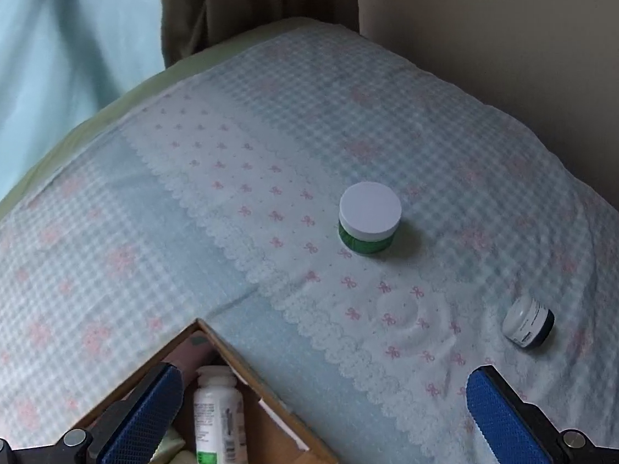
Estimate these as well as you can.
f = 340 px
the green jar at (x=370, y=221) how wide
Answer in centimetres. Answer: 6.7 cm
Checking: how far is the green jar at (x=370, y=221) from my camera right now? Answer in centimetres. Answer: 35.8 cm
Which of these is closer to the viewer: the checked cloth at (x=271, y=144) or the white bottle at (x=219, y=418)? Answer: the white bottle
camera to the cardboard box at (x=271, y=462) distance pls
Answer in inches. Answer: 11.9 in
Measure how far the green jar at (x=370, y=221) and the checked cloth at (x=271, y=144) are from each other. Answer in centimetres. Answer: 20.6 cm
